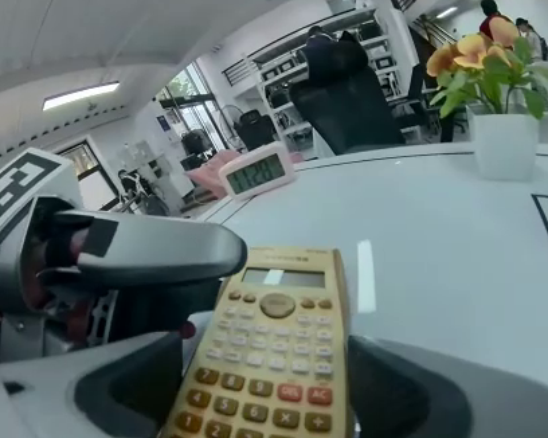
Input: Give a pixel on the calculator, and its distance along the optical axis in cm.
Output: 270,366, 7.3 cm
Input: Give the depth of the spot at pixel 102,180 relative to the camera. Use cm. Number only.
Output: 356.6
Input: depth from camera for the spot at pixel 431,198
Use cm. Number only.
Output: 17.6
